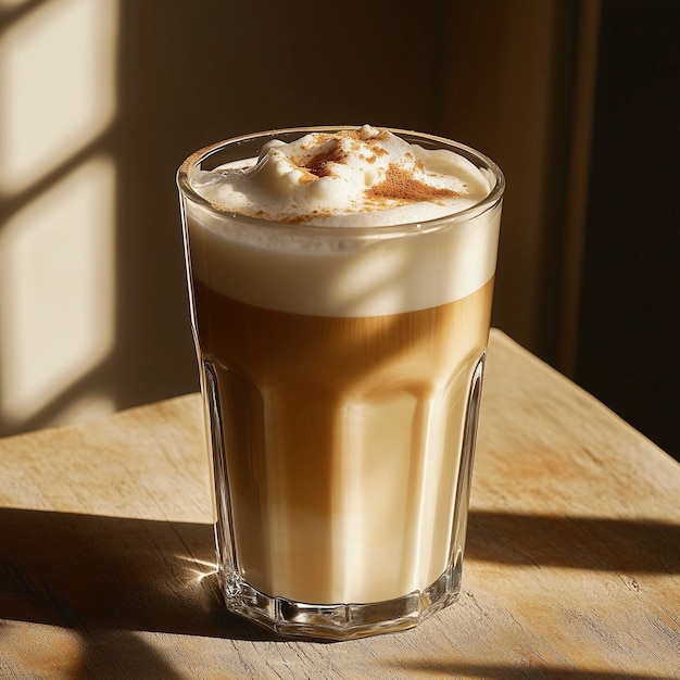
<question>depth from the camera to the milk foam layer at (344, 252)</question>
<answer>roughly 388 millimetres</answer>
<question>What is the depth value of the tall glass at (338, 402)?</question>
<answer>roughly 409 millimetres</answer>
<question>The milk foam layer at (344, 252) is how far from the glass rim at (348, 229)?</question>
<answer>roughly 7 millimetres</answer>
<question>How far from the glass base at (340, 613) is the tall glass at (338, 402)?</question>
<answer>roughly 64 millimetres</answer>
